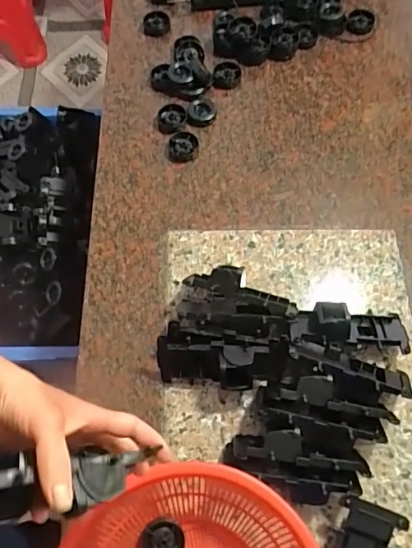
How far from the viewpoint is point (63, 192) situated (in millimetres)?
1044

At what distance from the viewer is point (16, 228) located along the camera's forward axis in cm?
95.0

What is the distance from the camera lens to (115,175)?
2.509 feet

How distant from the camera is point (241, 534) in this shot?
555 mm

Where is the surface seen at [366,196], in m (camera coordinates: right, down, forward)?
(0.242, -0.117, 0.748)

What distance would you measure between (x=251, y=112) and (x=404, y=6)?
0.406 m

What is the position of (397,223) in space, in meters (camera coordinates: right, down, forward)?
(0.284, -0.076, 0.735)

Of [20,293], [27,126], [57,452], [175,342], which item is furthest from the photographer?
[27,126]

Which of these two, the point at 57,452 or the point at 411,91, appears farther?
the point at 411,91

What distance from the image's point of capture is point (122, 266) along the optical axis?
2.295ft

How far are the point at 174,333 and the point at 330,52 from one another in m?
0.607

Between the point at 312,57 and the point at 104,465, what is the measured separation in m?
0.783

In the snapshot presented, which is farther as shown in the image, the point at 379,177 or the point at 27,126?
the point at 27,126

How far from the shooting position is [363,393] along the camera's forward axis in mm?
588

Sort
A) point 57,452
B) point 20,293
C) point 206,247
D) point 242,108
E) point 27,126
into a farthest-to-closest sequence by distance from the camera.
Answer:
point 27,126 → point 20,293 → point 242,108 → point 206,247 → point 57,452

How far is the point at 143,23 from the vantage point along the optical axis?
89.0cm

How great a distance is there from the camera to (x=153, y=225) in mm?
729

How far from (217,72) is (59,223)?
0.412 metres

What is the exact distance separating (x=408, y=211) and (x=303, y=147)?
0.623 ft

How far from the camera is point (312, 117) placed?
0.820m

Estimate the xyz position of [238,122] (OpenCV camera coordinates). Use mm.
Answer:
(54, -248, 814)

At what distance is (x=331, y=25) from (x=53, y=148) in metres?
0.631

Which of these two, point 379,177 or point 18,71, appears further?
point 18,71
